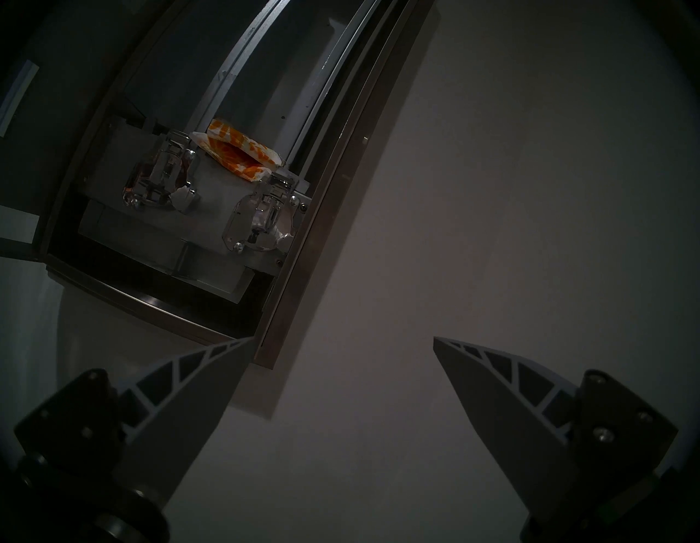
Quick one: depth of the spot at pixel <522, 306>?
Estimated at 39.5 cm.
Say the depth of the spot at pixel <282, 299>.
Maybe 32.5 cm.
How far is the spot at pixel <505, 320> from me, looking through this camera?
39.5 cm from the camera.
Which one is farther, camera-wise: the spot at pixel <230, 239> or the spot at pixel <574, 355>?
The spot at pixel <574, 355> is the more distant one.
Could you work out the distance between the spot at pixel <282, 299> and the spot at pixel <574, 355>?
Around 52.5 cm.
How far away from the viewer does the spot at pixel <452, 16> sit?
The spot at pixel <452, 16> sits about 38.8 cm away.
